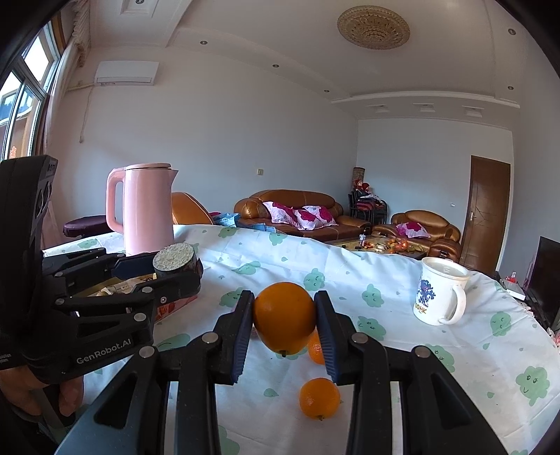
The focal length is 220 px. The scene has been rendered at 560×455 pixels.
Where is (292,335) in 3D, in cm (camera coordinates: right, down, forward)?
(0.5, 4.7, 9.9)

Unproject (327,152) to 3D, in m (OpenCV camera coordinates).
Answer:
(0.872, -1.701, 3.839)

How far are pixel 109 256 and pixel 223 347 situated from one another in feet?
0.46

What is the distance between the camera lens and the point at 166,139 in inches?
81.58

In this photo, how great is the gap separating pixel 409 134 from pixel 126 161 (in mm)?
4807

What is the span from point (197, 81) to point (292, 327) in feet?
10.10

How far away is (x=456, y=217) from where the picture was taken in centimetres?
297.2

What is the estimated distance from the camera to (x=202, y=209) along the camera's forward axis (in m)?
1.45

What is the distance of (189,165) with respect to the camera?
2.35 metres

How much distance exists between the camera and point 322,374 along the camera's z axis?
0.20 metres

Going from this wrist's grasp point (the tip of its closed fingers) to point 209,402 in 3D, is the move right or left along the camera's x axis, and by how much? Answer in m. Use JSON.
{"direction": "left", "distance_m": 0.022}

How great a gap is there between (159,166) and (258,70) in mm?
3219

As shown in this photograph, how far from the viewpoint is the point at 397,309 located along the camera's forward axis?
32.8 cm

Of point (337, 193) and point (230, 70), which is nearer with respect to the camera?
point (230, 70)

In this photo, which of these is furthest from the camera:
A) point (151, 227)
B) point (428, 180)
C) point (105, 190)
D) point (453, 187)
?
point (428, 180)

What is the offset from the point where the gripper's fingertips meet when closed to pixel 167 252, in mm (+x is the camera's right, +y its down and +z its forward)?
(-95, -27, 29)

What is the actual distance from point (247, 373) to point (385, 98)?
4.25 metres

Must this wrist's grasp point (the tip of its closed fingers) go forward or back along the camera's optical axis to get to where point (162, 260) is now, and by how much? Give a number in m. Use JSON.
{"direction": "forward", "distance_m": 0.020}

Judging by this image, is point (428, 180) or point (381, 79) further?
point (428, 180)

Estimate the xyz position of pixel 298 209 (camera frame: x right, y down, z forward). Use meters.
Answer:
(0.235, -0.473, 3.164)

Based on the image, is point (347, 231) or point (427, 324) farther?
point (347, 231)

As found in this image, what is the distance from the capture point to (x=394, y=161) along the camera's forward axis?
379.1 centimetres

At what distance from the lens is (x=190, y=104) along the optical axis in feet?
6.93

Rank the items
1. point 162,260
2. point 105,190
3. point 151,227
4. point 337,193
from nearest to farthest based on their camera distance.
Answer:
point 162,260
point 151,227
point 105,190
point 337,193

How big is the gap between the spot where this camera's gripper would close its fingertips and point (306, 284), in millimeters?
291

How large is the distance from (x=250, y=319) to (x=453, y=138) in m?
4.65

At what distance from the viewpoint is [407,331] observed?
0.865 feet
